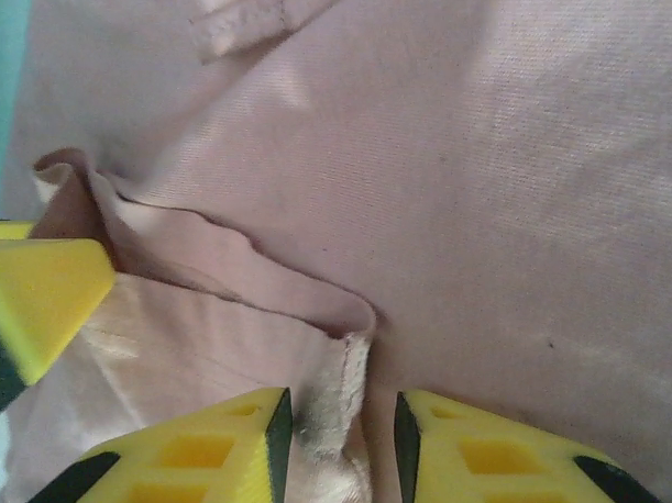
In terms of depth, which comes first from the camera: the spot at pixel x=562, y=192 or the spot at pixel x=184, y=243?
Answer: the spot at pixel x=562, y=192
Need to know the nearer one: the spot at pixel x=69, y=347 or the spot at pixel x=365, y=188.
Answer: the spot at pixel x=365, y=188
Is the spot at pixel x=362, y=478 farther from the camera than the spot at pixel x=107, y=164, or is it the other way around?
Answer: the spot at pixel x=107, y=164
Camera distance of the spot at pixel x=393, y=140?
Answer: ~98 mm
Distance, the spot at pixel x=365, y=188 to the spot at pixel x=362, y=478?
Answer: ~72 mm
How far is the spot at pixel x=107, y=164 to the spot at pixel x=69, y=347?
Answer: ~84 mm
